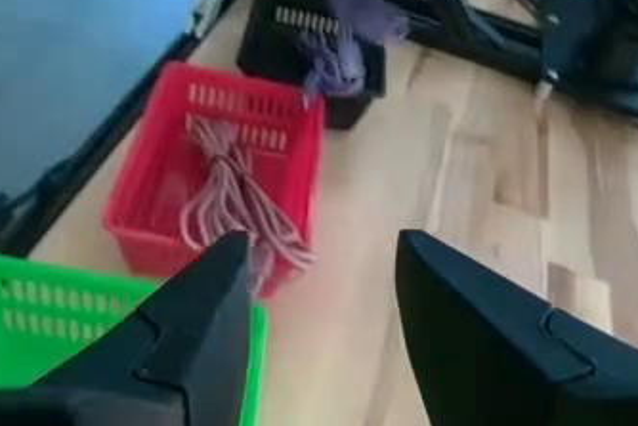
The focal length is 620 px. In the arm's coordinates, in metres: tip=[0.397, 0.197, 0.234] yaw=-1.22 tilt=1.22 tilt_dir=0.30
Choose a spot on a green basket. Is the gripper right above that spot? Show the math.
Green basket: at (18, 316)
Spot straight below the gripper: below the image
Gap right in the image ≈ -0.118 m
Gap up in the image ≈ 0.118 m
Image right, in the arm's axes = (cos(yaw), sin(yaw)) = (cos(-1.22), sin(-1.22)) = (0.344, -0.939)
Image up, in the arm's axes = (-sin(yaw), cos(yaw)) = (0.939, 0.344)
Move = gap right * image right + gap up * image up = -0.118 * (0.344, -0.939) + 0.118 * (0.939, 0.344) = (0.070, 0.151) m
Target = tip + move = (0.397, 0.197) + (0.070, 0.151) = (0.467, 0.348) m
Length of the move = sqrt(0.070^2 + 0.151^2) = 0.166 m
Lined up (within 0.02 m)? 0.166 >= 0.02, so no
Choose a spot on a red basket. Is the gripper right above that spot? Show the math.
Red basket: at (167, 169)
Spot straight below the gripper: below the image
Gap right in the image ≈ -0.056 m
Gap up in the image ≈ 0.251 m
Image right, in the arm's axes = (cos(yaw), sin(yaw)) = (cos(-1.22), sin(-1.22)) = (0.344, -0.939)
Image up, in the arm's axes = (-sin(yaw), cos(yaw)) = (0.939, 0.344)
Move = gap right * image right + gap up * image up = -0.056 * (0.344, -0.939) + 0.251 * (0.939, 0.344) = (0.216, 0.139) m
Target = tip + move = (0.397, 0.197) + (0.216, 0.139) = (0.613, 0.336) m
Length of the move = sqrt(0.216^2 + 0.139^2) = 0.257 m
Lined up (within 0.02 m)? 0.257 >= 0.02, so no
